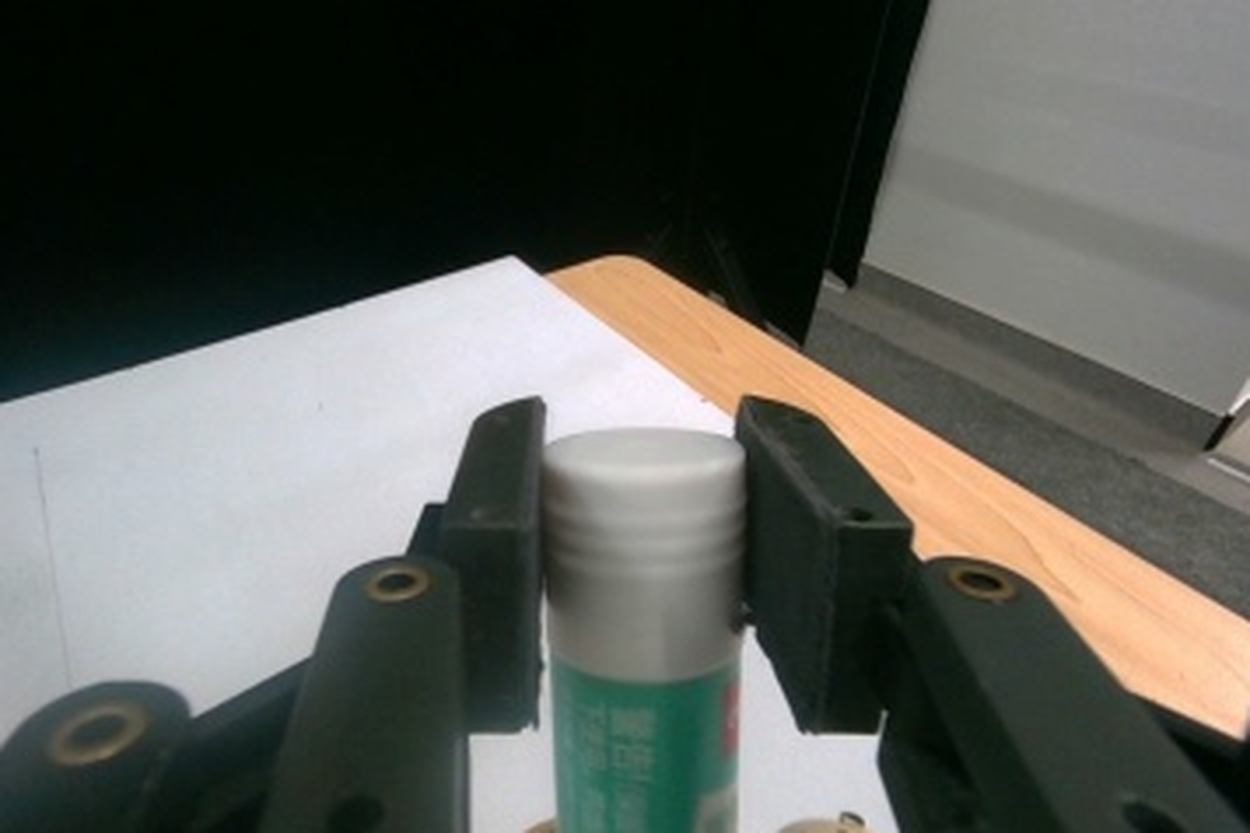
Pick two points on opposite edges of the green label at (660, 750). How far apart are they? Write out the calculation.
Physical span: about 2.2 cm
Edges: (558, 750), (737, 750)
Span in pixels = 737 - 558 = 179 px
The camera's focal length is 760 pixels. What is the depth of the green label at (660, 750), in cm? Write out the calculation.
Distance from the camera = focal length * physical span / span in pixels = 760 * 2.2 / 179 = 9.3 cm
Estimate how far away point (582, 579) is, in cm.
8.8
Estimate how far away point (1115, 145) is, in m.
1.323
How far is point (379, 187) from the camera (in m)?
0.768
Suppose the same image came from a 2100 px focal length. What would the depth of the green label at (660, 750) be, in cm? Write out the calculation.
Distance from the camera = focal length * physical span / span in pixels = 2100 * 2.2 / 179 = 25.8 cm
